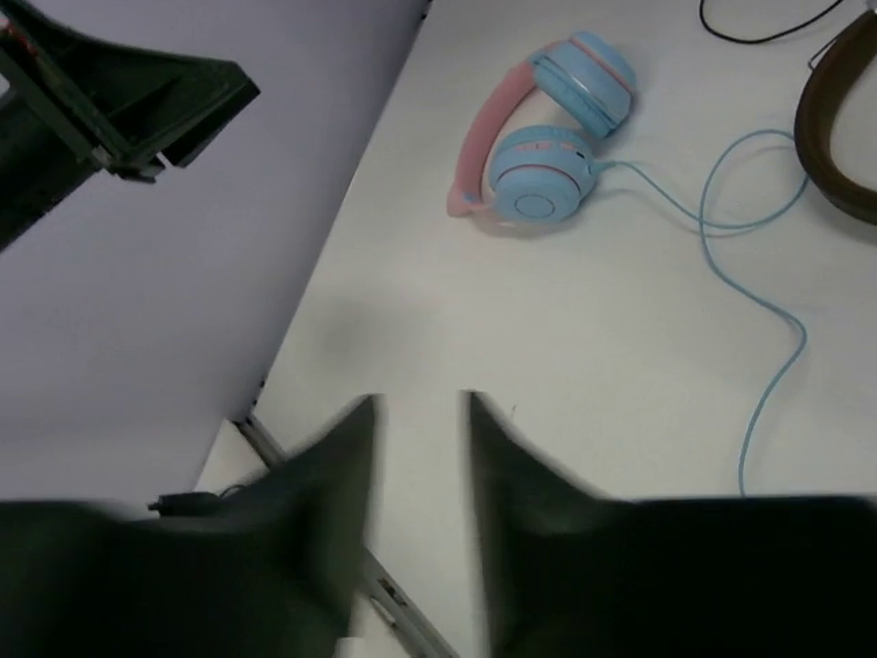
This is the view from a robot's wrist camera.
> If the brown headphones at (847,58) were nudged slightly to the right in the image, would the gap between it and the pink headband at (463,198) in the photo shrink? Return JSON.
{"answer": "no"}
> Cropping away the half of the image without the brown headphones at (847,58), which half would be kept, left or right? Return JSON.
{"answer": "right"}
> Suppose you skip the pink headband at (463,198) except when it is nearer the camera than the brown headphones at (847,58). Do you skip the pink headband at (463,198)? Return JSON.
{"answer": "yes"}
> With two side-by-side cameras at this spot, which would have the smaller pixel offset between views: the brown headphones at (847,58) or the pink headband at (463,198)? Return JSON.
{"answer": "the pink headband"}
